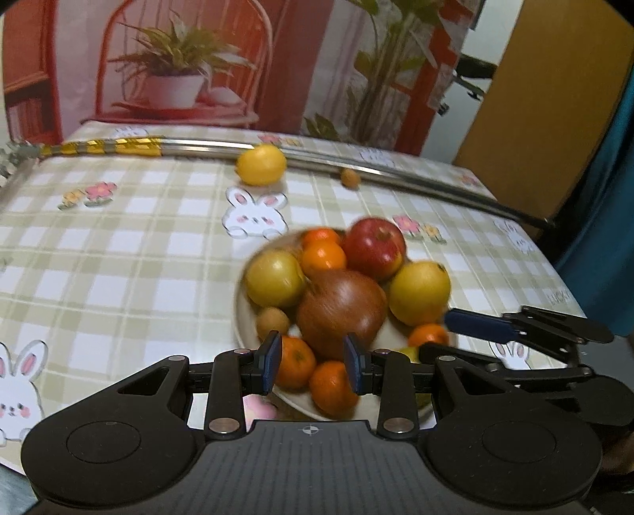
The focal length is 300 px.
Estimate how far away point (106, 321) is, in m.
0.181
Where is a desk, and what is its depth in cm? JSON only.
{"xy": [119, 246], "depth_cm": 23.2}
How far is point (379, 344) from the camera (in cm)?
22.3
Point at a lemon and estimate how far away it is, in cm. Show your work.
Pixel: (262, 164)
Edges: (235, 165), (286, 165)
Apparent size = 286 - 235 = 51 px
Actual size ≈ 6.1 cm
Distance = focal length × actual size / apparent size = 300 × 6.1 / 51 = 35.9 cm
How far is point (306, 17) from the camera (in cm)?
48.3
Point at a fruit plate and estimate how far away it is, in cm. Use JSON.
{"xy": [243, 317], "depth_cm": 19.8}
